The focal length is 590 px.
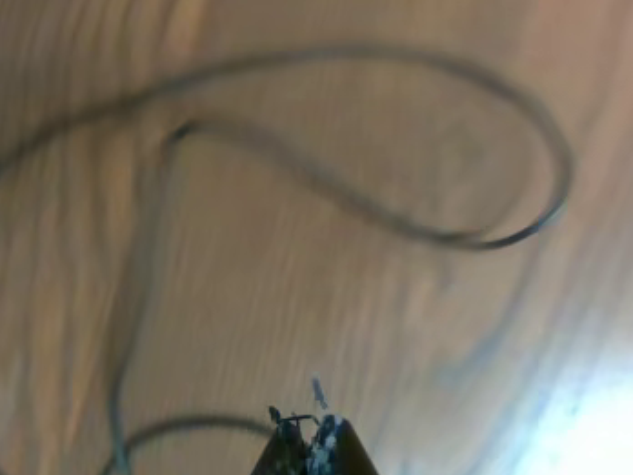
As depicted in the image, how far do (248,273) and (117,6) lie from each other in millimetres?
174

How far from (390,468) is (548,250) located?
14.9cm

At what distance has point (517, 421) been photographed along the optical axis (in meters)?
0.322

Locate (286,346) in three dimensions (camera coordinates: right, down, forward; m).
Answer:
(-0.017, 0.061, 0.327)

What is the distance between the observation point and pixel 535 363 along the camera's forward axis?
32.5 cm

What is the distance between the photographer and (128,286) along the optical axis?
331 mm

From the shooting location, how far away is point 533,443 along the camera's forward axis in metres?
0.321

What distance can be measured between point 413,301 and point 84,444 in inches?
7.95

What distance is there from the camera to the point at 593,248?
0.330m

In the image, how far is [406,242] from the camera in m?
0.331

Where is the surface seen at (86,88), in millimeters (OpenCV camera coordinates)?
(-133, -86, 341)

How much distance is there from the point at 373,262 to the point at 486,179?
3.09 inches

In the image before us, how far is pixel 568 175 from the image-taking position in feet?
1.092

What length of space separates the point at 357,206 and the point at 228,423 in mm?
141

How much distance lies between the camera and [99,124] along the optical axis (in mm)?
339

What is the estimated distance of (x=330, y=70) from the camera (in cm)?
34.0

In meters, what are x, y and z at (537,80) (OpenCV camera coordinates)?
(0.124, -0.088, 0.337)

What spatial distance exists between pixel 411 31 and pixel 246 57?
95mm
